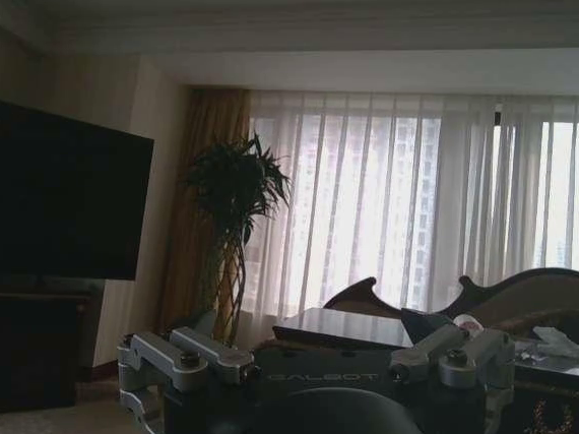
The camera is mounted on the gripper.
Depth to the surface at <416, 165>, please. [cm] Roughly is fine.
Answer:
That's 309 cm.
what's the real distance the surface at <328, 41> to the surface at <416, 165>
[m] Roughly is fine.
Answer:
Roughly 1.20 m.
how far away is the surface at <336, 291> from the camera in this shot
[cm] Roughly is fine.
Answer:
312 cm.
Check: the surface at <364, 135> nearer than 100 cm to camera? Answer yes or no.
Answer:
No.
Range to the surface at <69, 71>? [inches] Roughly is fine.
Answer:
Its depth is about 113 in.
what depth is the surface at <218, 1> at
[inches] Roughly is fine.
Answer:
Somewhere near 97 in.
